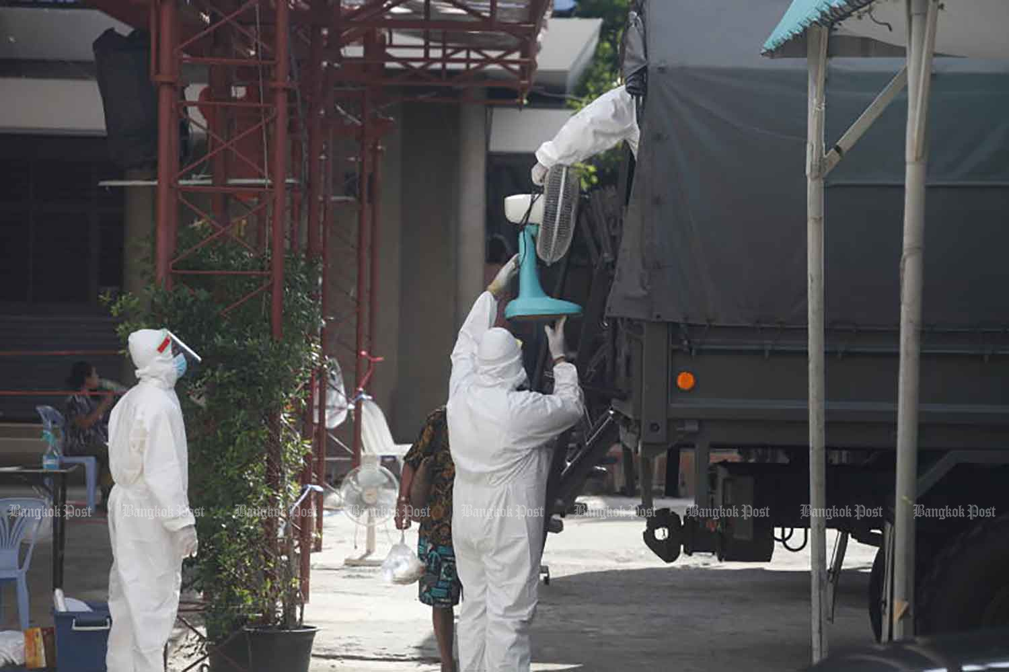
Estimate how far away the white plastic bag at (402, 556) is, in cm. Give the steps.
Edge pixels: (403, 533), (403, 585)
Physical size ~ 31.7 cm
Size in the image = 585 - 533 = 52 px
Focal length ~ 3240 px
Distance = focal length * physical size / size in the image = 3240 * 31.7 / 52 = 1975.2 cm
